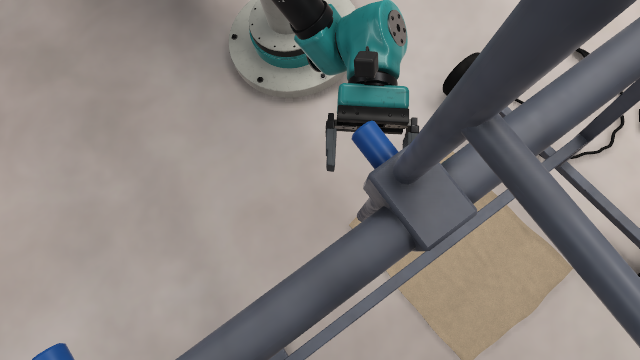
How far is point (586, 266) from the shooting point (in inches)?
5.93

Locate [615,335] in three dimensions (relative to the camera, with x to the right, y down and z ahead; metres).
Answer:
(0.852, 0.448, 1.149)

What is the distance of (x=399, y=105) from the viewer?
0.529 meters

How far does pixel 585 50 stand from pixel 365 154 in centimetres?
154.3

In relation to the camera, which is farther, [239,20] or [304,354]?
[239,20]

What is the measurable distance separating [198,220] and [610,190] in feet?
4.544

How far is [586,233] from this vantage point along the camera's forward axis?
14.9 centimetres

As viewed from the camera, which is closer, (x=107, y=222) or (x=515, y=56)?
(x=515, y=56)

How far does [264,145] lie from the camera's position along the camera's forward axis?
149.5 centimetres

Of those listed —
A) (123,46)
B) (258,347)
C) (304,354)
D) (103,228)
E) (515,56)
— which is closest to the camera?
(515,56)

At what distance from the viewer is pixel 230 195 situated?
1.443 metres

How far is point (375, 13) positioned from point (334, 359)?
3.387 feet

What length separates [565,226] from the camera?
151mm

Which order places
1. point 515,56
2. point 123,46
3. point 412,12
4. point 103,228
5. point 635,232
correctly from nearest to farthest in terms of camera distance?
point 515,56 → point 635,232 → point 103,228 → point 412,12 → point 123,46

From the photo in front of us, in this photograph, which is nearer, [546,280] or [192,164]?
[546,280]

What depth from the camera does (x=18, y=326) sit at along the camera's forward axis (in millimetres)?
1374

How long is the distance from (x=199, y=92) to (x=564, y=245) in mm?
1616

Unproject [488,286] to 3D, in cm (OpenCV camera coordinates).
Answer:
(52.0, 32.9, 123.0)

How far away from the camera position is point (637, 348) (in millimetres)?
1131

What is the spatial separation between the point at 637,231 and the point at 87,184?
184.8cm

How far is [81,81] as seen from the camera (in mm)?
1706

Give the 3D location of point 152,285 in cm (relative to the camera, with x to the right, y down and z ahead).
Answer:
(-57.4, 36.2, 136.5)

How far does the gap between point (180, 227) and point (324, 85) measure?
74.7 centimetres
